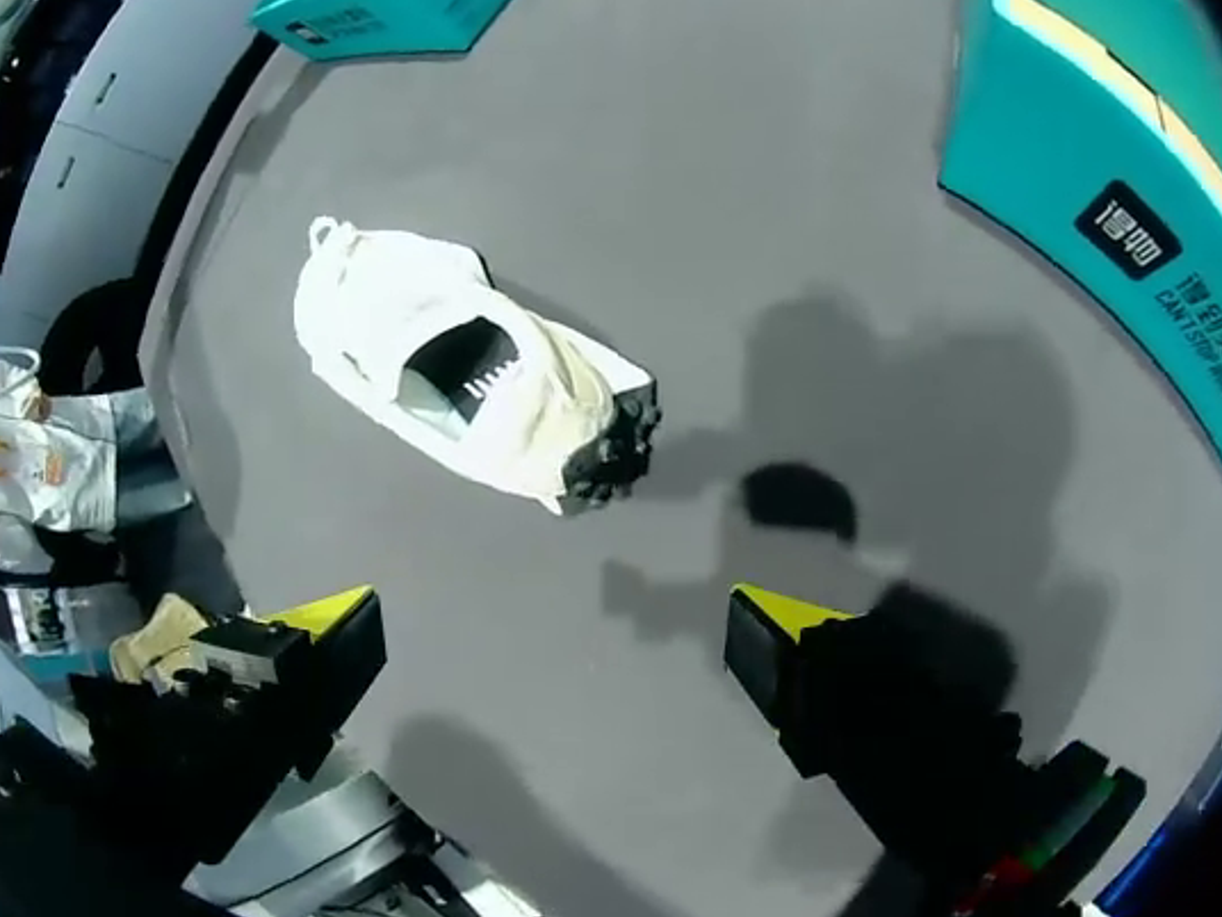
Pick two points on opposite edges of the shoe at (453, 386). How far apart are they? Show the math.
Real size ≈ 8.2 cm
Edges: (412, 446), (512, 301)
Apparent size = √((512 - 412)² + (446 - 301)²) = 176 px
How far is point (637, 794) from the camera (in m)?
0.241
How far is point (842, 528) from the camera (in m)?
0.213
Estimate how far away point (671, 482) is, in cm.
25.6
